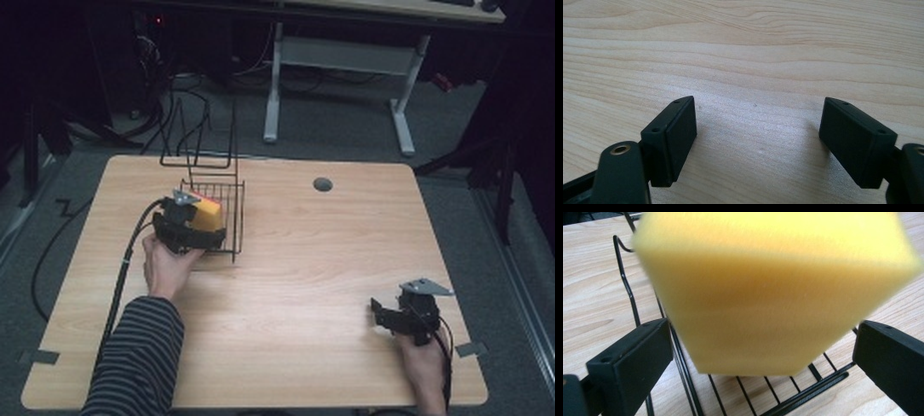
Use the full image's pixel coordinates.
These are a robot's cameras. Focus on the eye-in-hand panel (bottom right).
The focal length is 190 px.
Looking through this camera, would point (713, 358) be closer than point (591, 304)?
Yes

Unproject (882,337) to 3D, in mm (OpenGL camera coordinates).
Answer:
(55, -9, -72)

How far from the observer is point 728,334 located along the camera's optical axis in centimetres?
8.0

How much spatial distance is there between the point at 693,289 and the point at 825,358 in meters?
0.164

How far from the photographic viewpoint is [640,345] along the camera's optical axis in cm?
6.7

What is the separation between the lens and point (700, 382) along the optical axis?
16.1 cm

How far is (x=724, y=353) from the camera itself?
99mm

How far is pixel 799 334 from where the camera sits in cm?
7.8

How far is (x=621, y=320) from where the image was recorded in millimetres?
184

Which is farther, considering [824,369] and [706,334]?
[824,369]

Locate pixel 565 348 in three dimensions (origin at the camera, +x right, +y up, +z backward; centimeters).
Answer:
(-16.1, -3.1, -16.7)

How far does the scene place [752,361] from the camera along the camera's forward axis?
0.108 meters

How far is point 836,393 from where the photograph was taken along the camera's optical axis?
0.163 metres

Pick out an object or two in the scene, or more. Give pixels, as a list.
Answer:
- yellow sponge [776,292]

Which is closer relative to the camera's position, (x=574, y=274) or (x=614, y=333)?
(x=614, y=333)

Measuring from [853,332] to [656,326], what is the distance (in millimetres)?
194

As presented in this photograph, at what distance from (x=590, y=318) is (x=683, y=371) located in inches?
4.37

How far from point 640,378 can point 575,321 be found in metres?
0.172
